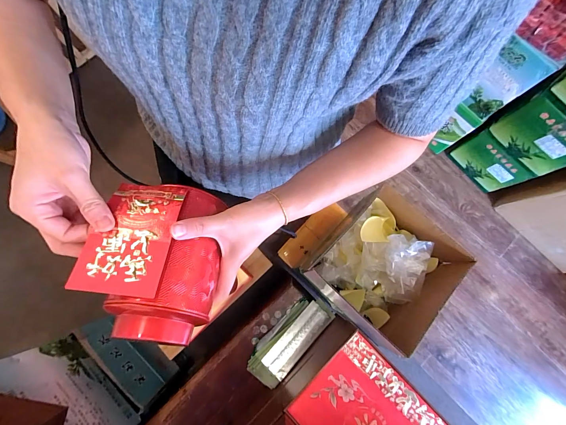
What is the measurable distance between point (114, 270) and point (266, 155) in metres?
0.194

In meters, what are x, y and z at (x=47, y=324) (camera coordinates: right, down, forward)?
(-1.114, 0.528, 1.298)

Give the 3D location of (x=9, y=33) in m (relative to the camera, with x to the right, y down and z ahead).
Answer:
(-0.268, -0.175, 0.268)

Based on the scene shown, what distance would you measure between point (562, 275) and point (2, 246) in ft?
9.215

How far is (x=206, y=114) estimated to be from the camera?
9.60 inches

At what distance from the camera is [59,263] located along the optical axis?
4.448 feet

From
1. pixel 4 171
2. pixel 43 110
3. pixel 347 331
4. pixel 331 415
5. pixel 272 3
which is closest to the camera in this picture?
pixel 272 3

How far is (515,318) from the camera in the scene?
136.1cm

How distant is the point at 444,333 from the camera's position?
131.1cm

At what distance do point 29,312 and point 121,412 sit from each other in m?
0.952

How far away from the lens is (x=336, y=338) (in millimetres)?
807

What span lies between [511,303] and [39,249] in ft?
7.756

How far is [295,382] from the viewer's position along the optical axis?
751 mm

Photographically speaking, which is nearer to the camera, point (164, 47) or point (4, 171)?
point (164, 47)

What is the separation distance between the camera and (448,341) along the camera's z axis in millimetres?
1312

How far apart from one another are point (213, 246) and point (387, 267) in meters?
0.524

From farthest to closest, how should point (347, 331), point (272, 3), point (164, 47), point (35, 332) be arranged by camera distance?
point (35, 332)
point (347, 331)
point (164, 47)
point (272, 3)

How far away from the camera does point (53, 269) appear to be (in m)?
1.359

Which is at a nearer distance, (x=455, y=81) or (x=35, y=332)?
(x=455, y=81)

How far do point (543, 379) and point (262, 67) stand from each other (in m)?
1.970

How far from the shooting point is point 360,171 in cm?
32.5

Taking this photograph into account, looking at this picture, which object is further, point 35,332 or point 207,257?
point 35,332

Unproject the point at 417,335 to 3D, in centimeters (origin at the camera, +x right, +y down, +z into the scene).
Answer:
(30.3, 27.6, 61.8)
